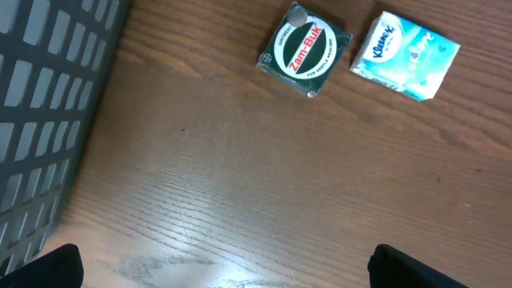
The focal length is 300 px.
Prompt: How far would I have to move to get from the Kleenex pack at pixel (405, 56) to the green Zam-Buk tin at pixel (302, 54) in a straight line?
A) 45 mm
B) 176 mm
C) 89 mm
Response: C) 89 mm

Prompt: gripper aperture needed for the green Zam-Buk tin?
A) 13 mm
B) 60 mm
C) 28 mm
Response: B) 60 mm

Prompt: Would the Kleenex pack make it through a 40 mm-wide passage?
A) Yes
B) No
Response: B) No

